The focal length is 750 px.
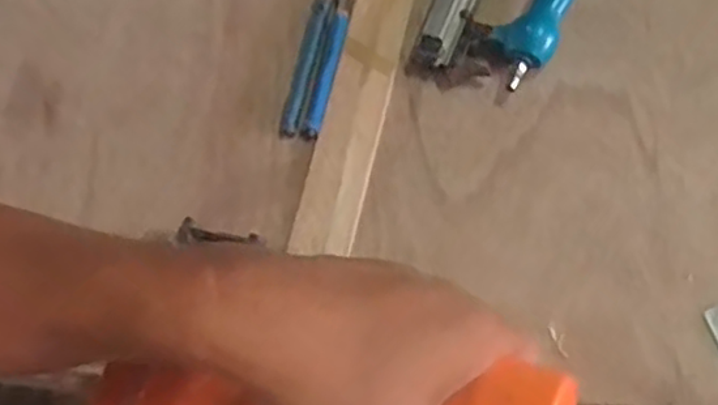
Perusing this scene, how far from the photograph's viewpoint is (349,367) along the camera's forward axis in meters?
0.259

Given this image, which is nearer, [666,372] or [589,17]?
[666,372]

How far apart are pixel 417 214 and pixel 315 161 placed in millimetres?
115

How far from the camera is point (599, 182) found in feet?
2.177

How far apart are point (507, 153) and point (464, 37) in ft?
0.401

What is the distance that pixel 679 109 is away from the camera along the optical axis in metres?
0.673

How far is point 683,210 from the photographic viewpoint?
2.088ft

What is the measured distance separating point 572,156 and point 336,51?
0.259 metres

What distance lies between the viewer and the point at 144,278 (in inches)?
10.64

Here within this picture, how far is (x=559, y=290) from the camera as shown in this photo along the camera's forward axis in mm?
633

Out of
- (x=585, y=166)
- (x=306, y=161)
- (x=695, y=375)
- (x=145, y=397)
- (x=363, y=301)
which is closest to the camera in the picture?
(x=363, y=301)

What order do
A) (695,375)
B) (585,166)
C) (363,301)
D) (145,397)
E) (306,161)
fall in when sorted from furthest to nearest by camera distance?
(306,161) > (585,166) > (695,375) > (145,397) > (363,301)

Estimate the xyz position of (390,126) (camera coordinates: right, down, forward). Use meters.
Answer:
(0.034, -0.073, 0.739)

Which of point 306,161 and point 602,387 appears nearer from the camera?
point 602,387

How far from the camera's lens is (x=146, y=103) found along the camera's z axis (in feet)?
2.674

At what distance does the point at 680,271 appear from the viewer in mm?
622

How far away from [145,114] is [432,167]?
0.981ft

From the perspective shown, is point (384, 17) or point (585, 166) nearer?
point (585, 166)

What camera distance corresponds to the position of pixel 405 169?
0.721 meters

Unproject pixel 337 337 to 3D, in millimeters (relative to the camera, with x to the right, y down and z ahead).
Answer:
(-6, 47, 263)

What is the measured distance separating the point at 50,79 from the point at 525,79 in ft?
1.560

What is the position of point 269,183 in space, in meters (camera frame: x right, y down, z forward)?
(-0.080, -0.017, 0.755)

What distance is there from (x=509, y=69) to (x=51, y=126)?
459 mm
